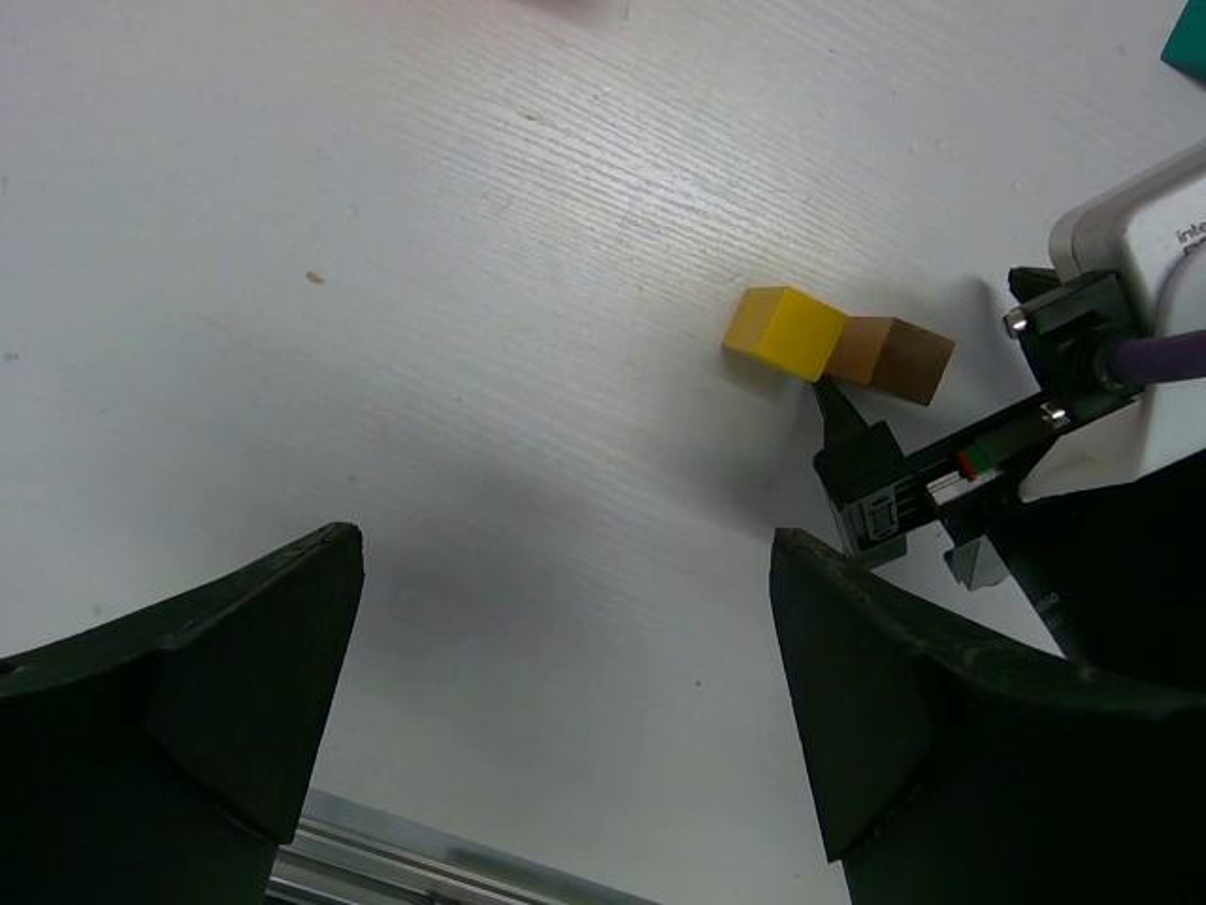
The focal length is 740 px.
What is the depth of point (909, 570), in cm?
32.1
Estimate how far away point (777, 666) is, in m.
0.325
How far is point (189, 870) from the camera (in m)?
0.089
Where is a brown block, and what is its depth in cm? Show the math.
Pixel: (894, 357)
Opposite edges: (838, 339), (943, 372)
Size in pixels = sqrt((943 - 838)^2 + (372 - 339)^2) = 110 px
Physical size ≈ 3.5 cm
Depth = focal length * physical size / size in pixels = 740 * 3.5 / 110 = 23.5 cm
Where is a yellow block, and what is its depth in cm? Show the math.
Pixel: (784, 329)
Opposite edges: (771, 364), (800, 292)
Size in pixels = sqrt((800 - 771)^2 + (364 - 292)^2) = 78 px
Physical size ≈ 2.5 cm
Depth = focal length * physical size / size in pixels = 740 * 2.5 / 78 = 23.7 cm
